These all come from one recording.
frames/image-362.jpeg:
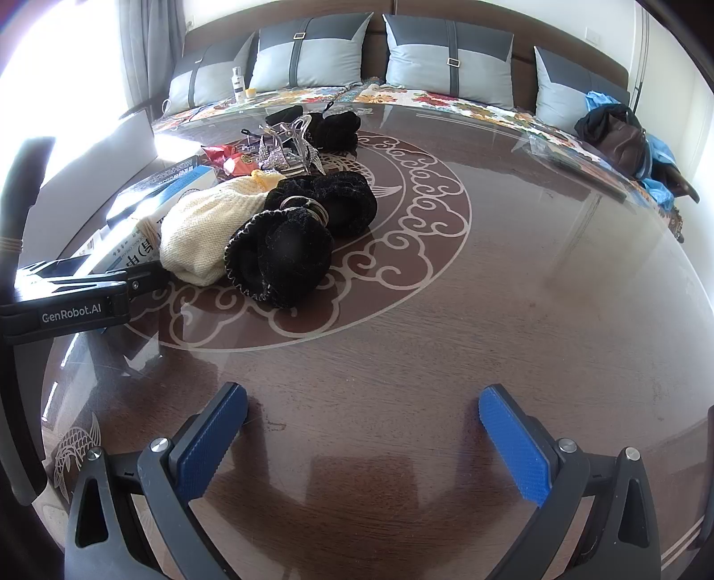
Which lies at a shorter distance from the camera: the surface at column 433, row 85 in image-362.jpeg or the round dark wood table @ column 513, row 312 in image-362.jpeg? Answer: The round dark wood table @ column 513, row 312 in image-362.jpeg
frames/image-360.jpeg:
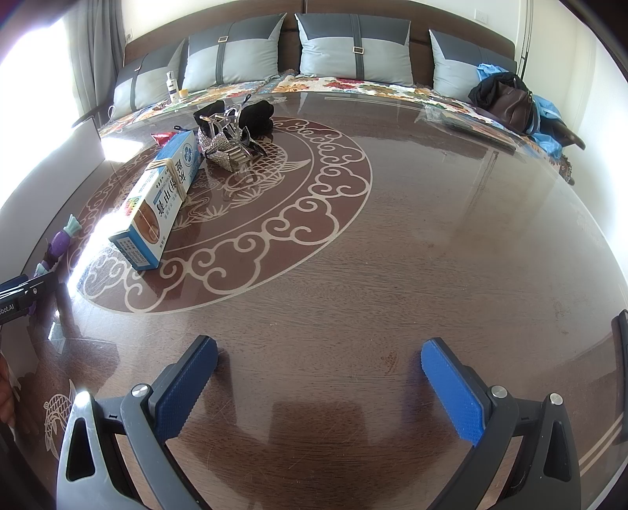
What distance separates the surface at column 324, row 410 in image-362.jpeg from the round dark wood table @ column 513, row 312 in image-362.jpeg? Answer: ~4.5 in
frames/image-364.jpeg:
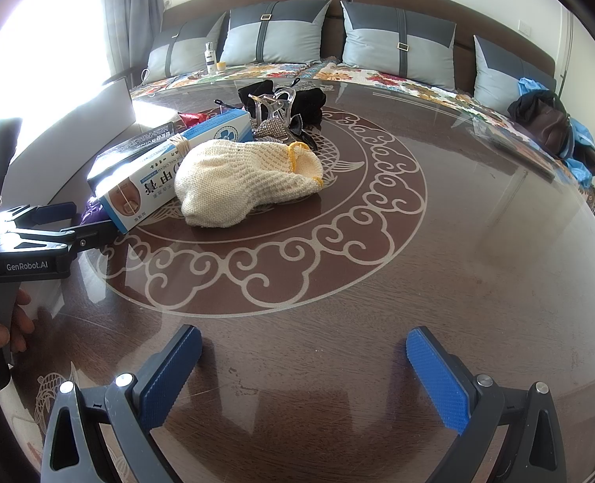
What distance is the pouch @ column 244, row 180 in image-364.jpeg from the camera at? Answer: ~5.6 in
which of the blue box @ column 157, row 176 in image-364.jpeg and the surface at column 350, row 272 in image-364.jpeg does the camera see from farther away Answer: The blue box @ column 157, row 176 in image-364.jpeg
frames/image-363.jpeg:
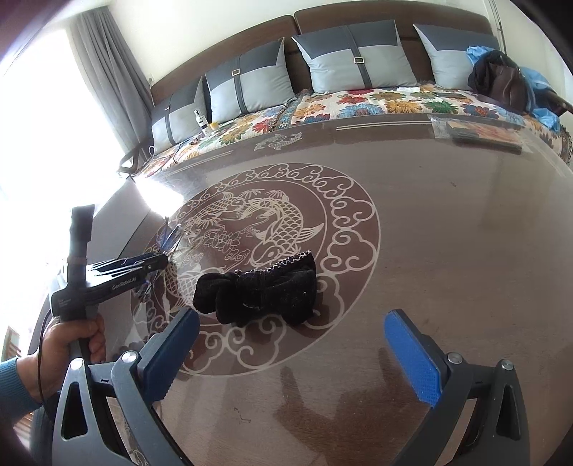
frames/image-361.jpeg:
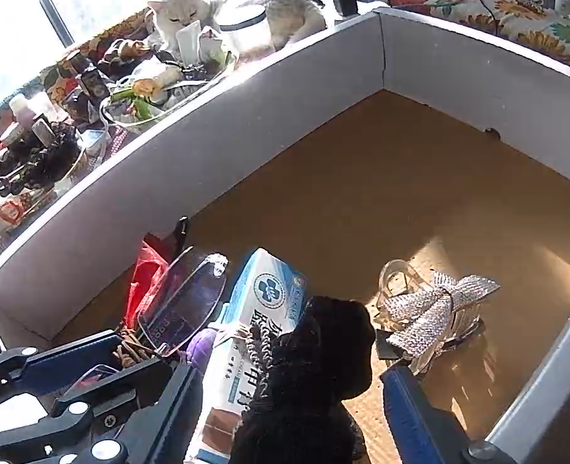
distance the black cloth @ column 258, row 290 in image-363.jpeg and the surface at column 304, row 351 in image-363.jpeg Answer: ~2.3 in
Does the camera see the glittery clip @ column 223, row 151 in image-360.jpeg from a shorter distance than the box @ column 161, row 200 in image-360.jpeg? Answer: No
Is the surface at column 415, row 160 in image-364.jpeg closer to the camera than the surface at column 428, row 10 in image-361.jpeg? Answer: Yes
